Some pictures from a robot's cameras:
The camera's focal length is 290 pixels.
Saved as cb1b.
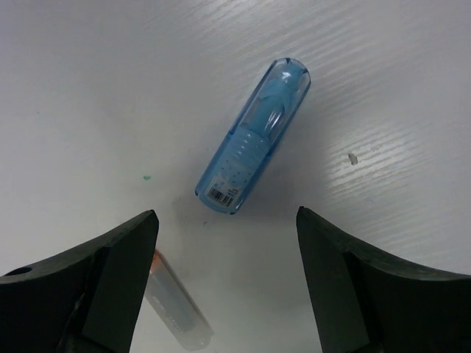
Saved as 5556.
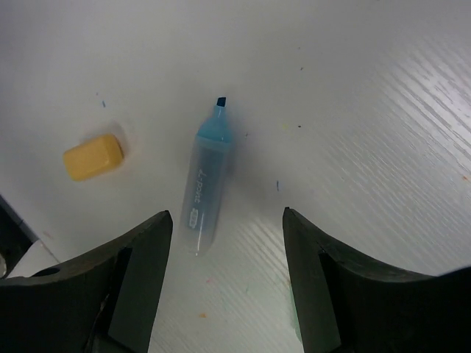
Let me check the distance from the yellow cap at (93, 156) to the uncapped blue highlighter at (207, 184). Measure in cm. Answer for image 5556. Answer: 8 centimetres.
